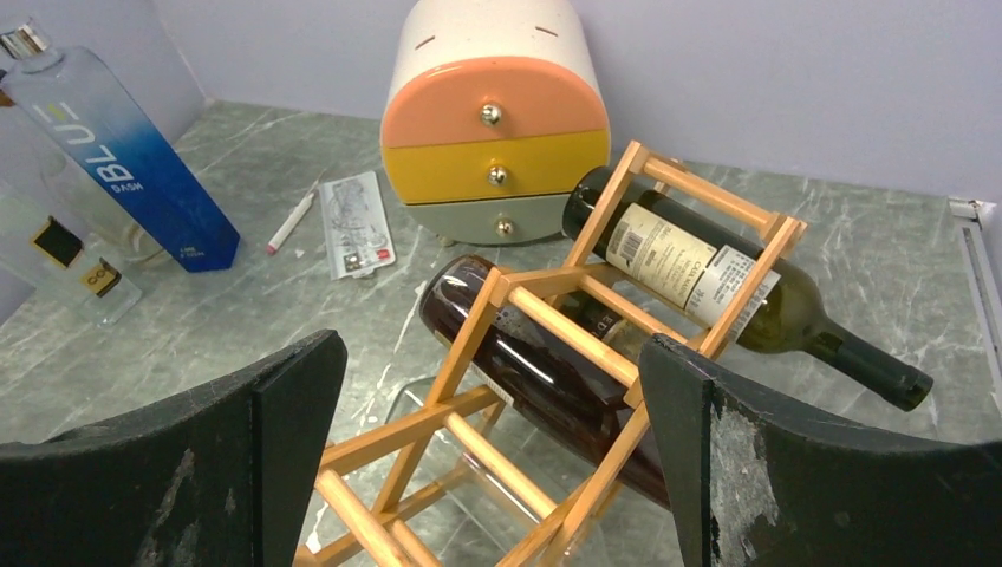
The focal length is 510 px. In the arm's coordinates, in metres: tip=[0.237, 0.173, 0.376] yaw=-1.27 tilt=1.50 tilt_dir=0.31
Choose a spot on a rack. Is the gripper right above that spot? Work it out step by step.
Rack: at (533, 289)
Spot straight below the gripper: (528, 509)
Offset right in the picture ≈ 0.008 m
Offset up in the picture ≈ 0.130 m
Picture right, in the arm's axes = (cos(yaw), sin(yaw)) = (cos(-1.27), sin(-1.27)) = (0.296, -0.955)
Picture up, in the arm's axes = (-sin(yaw), cos(yaw)) = (0.955, 0.296)
Move = offset right * picture right + offset up * picture up = 0.008 * (0.296, -0.955) + 0.130 * (0.955, 0.296) = (0.127, 0.031) m
Target = tip + move = (0.237, 0.173) + (0.127, 0.031) = (0.364, 0.204) m
Length of the move = sqrt(0.127^2 + 0.031^2) = 0.131 m
Lined up (within 0.02 m)? 0.131 >= 0.02, so no
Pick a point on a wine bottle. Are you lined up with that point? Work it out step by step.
Wine bottle: at (662, 242)
Spot straight below the gripper: (528, 509)
Offset right in the picture ≈ 0.109 m
Offset up in the picture ≈ 0.190 m
Picture right, in the arm's axes = (cos(yaw), sin(yaw)) = (cos(-1.27), sin(-1.27)) = (0.296, -0.955)
Picture up, in the arm's axes = (-sin(yaw), cos(yaw)) = (0.955, 0.296)
Move = offset right * picture right + offset up * picture up = 0.109 * (0.296, -0.955) + 0.190 * (0.955, 0.296) = (0.214, -0.048) m
Target = tip + move = (0.237, 0.173) + (0.214, -0.048) = (0.451, 0.125) m
Length of the move = sqrt(0.214^2 + (-0.048)^2) = 0.219 m
Lined up (within 0.02 m)? 0.219 >= 0.02, so no
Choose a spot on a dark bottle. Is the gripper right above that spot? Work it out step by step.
Dark bottle: at (544, 378)
Spot straight below the gripper: (528, 509)
Offset right in the picture ≈ 0.012 m
Offset up in the picture ≈ 0.083 m
Picture right, in the arm's axes = (cos(yaw), sin(yaw)) = (cos(-1.27), sin(-1.27)) = (0.296, -0.955)
Picture up, in the arm's axes = (-sin(yaw), cos(yaw)) = (0.955, 0.296)
Move = offset right * picture right + offset up * picture up = 0.012 * (0.296, -0.955) + 0.083 * (0.955, 0.296) = (0.083, 0.013) m
Target = tip + move = (0.237, 0.173) + (0.083, 0.013) = (0.320, 0.186) m
Length of the move = sqrt(0.083^2 + 0.013^2) = 0.084 m
Lined up (within 0.02 m)? 0.084 >= 0.02, so no
